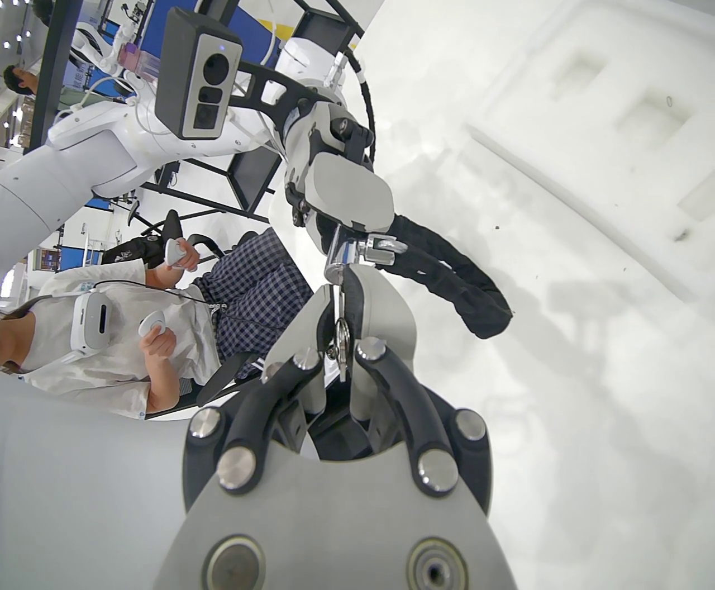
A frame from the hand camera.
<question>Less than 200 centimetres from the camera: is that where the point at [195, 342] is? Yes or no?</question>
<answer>yes</answer>
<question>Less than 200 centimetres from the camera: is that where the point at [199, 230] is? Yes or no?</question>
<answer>no</answer>
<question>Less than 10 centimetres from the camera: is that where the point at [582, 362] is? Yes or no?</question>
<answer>no</answer>
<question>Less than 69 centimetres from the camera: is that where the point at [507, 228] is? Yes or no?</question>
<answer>yes</answer>
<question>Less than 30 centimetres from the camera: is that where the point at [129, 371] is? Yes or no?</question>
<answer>no</answer>
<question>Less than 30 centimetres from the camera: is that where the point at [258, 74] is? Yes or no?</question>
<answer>yes</answer>
